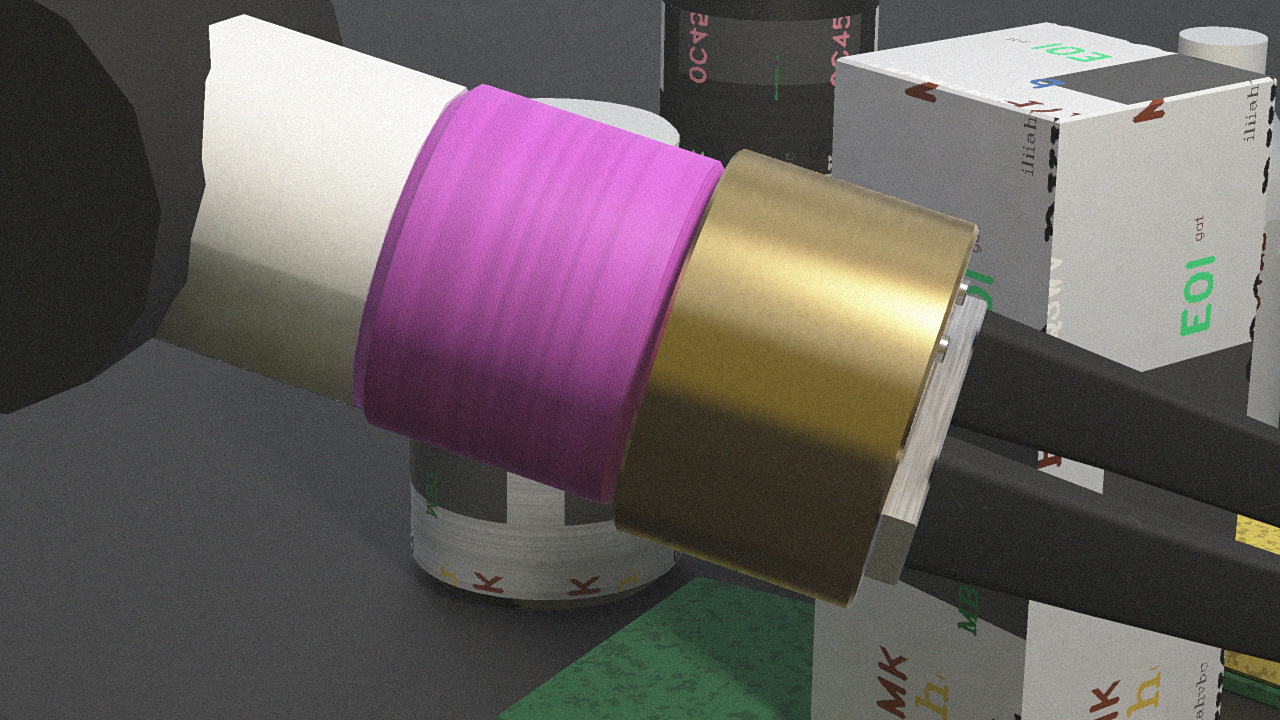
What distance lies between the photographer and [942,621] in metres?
0.66

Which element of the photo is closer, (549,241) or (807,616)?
(549,241)

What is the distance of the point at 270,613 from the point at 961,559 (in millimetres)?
421

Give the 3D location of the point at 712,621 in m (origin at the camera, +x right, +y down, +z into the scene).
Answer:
(0.020, 0.071, 0.772)

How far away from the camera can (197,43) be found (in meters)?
0.50

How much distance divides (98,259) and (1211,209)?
27.0 cm

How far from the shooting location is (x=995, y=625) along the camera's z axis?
64.3 centimetres

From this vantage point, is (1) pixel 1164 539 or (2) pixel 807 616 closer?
(1) pixel 1164 539

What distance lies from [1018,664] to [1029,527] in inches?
7.06

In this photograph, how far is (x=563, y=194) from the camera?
1.598 ft

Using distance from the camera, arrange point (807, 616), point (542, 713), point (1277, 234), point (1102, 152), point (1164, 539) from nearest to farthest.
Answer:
1. point (1164, 539)
2. point (1102, 152)
3. point (542, 713)
4. point (807, 616)
5. point (1277, 234)

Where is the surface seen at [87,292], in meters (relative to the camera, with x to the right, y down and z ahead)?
(-0.094, -0.012, 0.484)

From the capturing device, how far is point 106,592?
867 millimetres

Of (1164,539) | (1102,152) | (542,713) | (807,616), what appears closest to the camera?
(1164,539)

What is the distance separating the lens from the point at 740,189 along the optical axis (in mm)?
488

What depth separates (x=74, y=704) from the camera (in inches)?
31.26

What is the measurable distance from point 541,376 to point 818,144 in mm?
500

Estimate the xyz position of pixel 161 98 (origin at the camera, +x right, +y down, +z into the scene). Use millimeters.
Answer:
(-81, -44, 480)

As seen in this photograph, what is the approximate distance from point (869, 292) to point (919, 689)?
0.21m

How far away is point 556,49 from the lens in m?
1.58

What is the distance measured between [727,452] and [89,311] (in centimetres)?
11.2

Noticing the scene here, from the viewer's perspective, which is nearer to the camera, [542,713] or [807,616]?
[542,713]

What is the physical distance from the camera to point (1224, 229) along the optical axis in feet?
2.10
